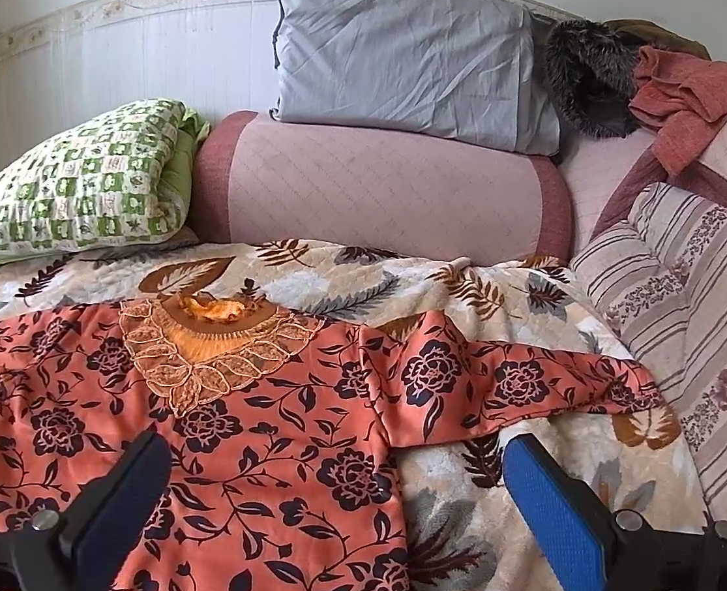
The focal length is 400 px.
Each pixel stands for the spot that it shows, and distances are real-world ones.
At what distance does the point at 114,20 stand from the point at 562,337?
1.287m

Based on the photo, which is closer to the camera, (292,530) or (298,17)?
(292,530)

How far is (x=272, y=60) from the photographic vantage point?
33.15 inches

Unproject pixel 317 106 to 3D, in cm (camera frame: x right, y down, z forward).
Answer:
(-9.0, -40.1, 77.7)

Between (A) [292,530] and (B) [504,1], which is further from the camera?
(B) [504,1]

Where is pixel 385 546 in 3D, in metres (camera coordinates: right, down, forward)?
(0.022, 0.207, 0.284)

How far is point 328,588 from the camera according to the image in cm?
25.2

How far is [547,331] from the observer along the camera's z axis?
58.4 centimetres

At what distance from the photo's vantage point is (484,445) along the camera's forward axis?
395mm

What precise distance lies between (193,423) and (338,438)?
15.5 cm

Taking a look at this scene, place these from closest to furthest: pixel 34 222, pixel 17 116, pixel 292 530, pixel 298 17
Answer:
pixel 292 530 → pixel 34 222 → pixel 298 17 → pixel 17 116

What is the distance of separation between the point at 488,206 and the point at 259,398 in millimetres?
583

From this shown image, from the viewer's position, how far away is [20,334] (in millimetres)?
421

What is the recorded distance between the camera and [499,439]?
0.402 m

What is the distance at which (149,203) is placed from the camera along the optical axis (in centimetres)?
60.5

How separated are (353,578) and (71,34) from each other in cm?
136.8

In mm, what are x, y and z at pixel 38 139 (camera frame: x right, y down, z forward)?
(-1006, -515, 879)

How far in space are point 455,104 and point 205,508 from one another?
2.756ft

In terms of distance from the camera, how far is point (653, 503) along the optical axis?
321 millimetres

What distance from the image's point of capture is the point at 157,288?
1.896 feet

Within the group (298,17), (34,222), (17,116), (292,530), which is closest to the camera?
(292,530)

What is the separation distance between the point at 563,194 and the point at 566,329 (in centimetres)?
37.0

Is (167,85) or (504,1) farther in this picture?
(167,85)
